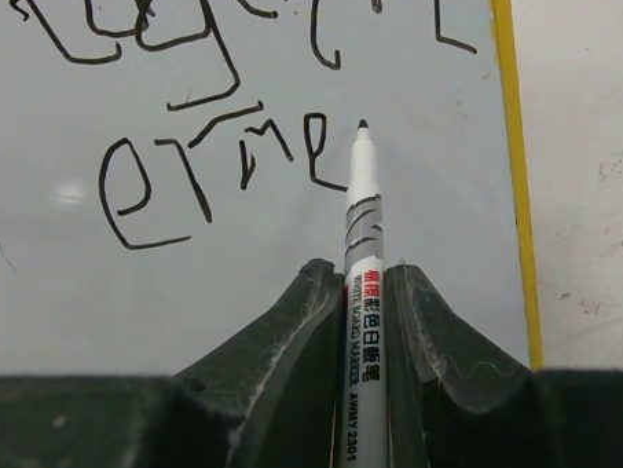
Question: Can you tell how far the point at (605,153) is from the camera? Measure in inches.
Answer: 13.9 inches

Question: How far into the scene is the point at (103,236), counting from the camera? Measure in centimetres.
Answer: 22.3 centimetres

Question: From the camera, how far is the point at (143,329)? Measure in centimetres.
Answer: 24.2 centimetres

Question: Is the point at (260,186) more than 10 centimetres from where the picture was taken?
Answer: yes

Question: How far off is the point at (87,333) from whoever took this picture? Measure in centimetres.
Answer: 24.1 centimetres

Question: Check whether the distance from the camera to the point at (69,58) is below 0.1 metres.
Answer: no

